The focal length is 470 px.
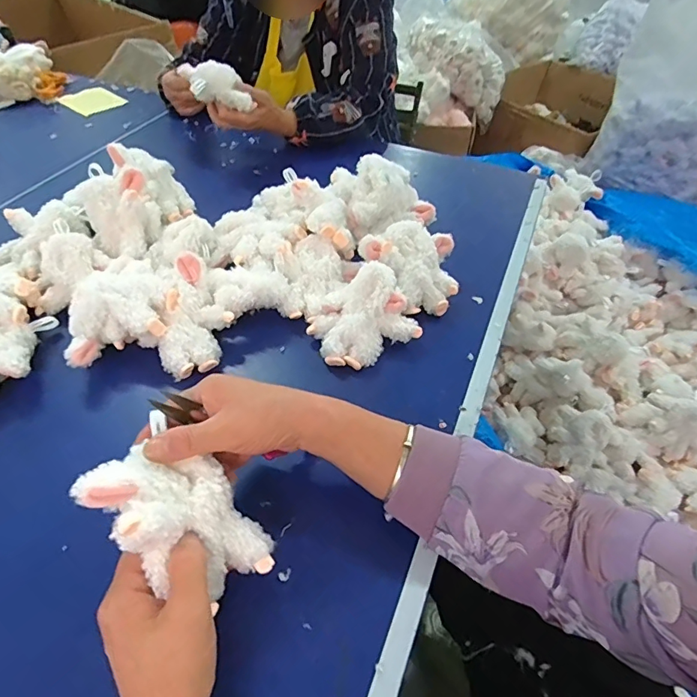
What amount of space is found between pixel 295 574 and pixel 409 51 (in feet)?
5.235

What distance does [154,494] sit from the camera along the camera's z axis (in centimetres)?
31.2

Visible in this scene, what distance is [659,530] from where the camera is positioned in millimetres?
303

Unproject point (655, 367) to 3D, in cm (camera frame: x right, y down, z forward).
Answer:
(65.2, 4.1, 98.9)

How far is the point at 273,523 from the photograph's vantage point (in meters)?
0.404

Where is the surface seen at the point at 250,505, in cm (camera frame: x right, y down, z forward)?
(-8.6, 13.7, 40.8)

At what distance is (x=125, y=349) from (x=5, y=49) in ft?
3.182

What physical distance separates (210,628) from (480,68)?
1.680 metres

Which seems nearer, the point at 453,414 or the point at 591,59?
the point at 453,414

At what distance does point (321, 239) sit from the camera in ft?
1.915

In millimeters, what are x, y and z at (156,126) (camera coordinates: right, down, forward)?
(-365, -423, 887)

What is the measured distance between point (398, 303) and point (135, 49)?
1184 millimetres

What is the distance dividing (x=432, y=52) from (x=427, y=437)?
150.7cm

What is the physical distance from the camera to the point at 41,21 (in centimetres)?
165.0

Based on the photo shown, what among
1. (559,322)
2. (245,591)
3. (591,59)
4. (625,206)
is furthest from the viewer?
(591,59)

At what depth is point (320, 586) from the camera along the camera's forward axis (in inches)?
14.83

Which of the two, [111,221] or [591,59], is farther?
[591,59]

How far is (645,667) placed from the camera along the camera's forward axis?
30.3 centimetres

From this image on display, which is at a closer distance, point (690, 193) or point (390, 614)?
point (390, 614)

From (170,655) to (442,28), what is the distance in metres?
1.758

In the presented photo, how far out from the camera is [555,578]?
1.114 ft

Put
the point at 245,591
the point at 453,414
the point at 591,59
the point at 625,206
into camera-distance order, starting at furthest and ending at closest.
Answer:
the point at 591,59 > the point at 625,206 > the point at 453,414 > the point at 245,591

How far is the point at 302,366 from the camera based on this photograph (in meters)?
0.519
